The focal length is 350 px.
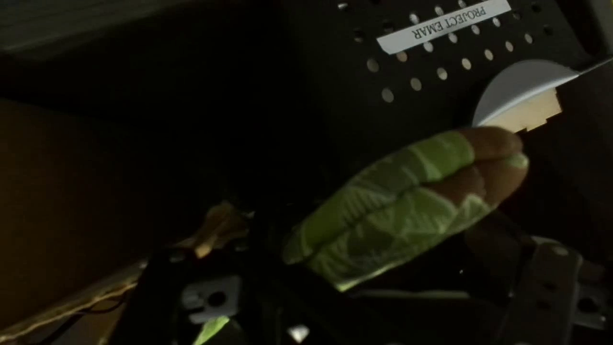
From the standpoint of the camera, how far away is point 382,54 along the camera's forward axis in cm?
20.1

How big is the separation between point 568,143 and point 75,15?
15.67 inches

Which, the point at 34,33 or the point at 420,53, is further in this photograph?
the point at 420,53

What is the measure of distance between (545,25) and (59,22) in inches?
11.97

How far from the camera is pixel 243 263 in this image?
104 mm

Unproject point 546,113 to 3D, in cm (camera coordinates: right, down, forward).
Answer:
(17.3, -4.3, 25.4)

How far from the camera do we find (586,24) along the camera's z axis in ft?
0.922

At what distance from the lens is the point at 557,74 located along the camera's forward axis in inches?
8.69

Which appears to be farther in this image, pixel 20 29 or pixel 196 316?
pixel 20 29

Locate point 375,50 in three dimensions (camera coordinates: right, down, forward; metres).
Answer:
(0.039, -0.069, 0.200)

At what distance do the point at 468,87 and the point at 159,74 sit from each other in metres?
0.203

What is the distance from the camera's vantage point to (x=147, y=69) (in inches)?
9.12

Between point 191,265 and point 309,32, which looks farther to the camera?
point 309,32

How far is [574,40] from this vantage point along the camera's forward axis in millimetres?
260

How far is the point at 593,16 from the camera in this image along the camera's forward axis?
0.276m

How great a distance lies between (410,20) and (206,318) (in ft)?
0.637

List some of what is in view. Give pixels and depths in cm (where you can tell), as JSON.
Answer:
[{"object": "folded fabric", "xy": [402, 206]}, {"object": "black perforated bin", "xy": [330, 14], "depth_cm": 19.8}]

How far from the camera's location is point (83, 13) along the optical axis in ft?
0.569
